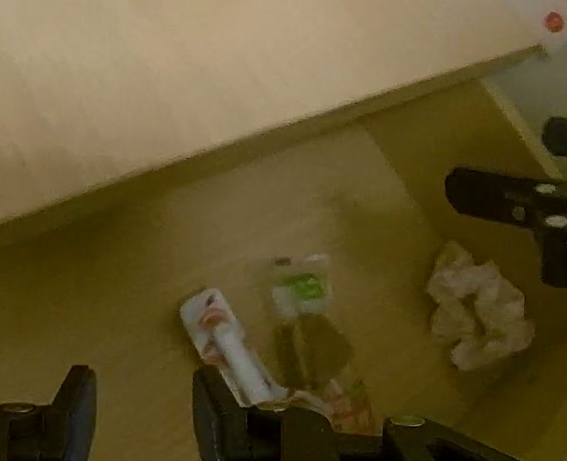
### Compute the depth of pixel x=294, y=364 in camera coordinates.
29.8 centimetres

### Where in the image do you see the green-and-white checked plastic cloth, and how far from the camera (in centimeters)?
Not in view

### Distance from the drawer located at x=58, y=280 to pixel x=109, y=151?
11.6 centimetres

